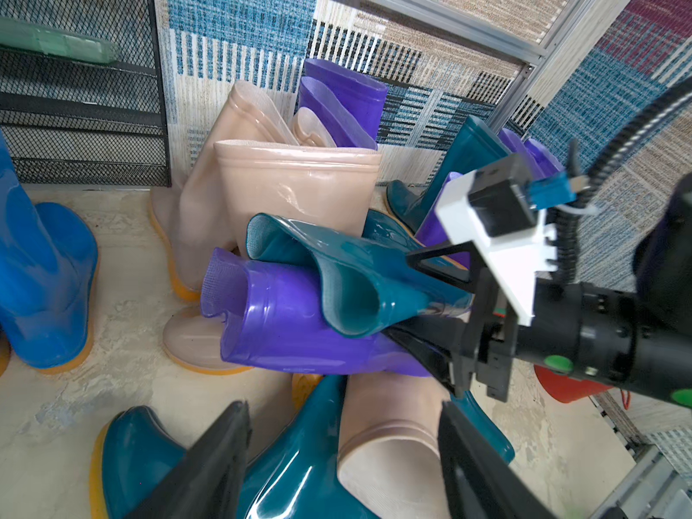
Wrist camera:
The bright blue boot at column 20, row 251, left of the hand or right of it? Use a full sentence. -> To grasp the bright blue boot at column 20, row 251, the jaws have to slide left.
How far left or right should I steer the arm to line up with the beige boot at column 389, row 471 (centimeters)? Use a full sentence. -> I need to move sideways to line up with the beige boot at column 389, row 471, and the move is 4.6 centimeters right.
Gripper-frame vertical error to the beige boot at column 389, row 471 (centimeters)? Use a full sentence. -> For the arm to point straight at the beige boot at column 389, row 471, its up/down shift in the end effector's frame is 23.7 centimeters down.
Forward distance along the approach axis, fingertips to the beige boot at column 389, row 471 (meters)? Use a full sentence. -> The approach-axis offset between the TCP and the beige boot at column 389, row 471 is 0.110 meters.
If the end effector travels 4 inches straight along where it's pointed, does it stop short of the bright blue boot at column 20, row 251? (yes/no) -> Yes.
